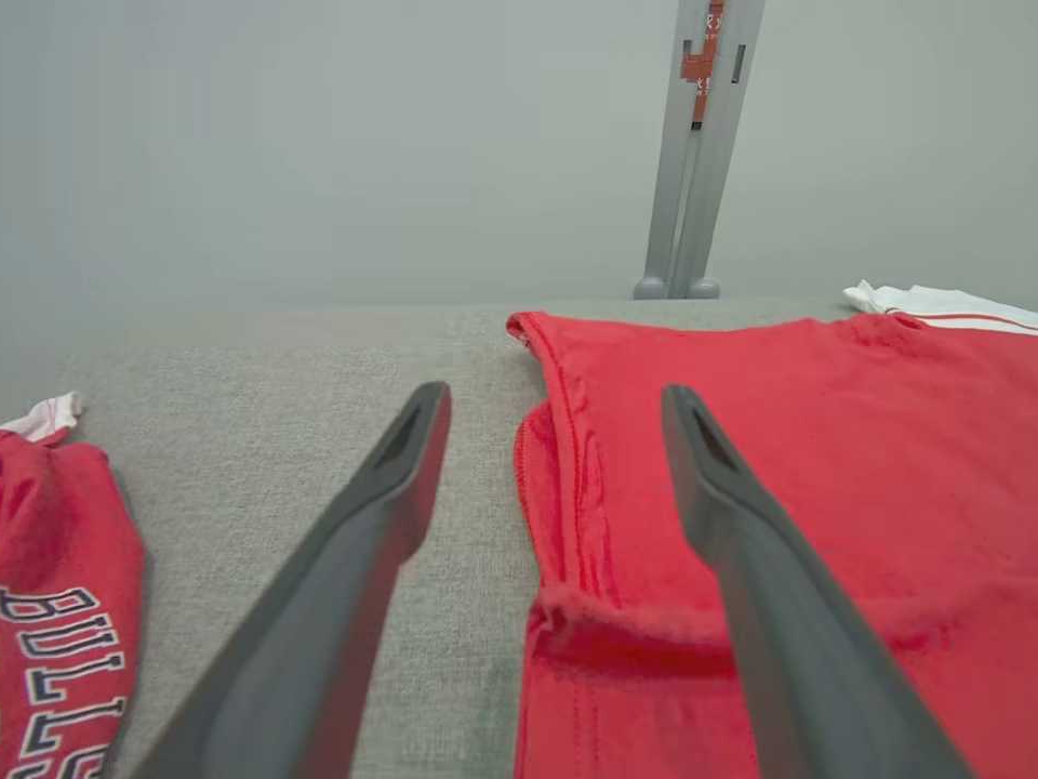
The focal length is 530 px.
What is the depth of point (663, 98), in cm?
54.6
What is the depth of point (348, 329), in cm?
32.6
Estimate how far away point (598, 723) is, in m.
0.143
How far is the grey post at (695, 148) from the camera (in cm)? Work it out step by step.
Actual span: about 7.9 cm
Edges: (661, 143), (731, 155)
Apparent span = sqrt((731 - 661)^2 + (155 - 143)^2) = 71 px
Depth = focal length * actual span / apparent span = 530 * 7.9 / 71 = 59.0 cm
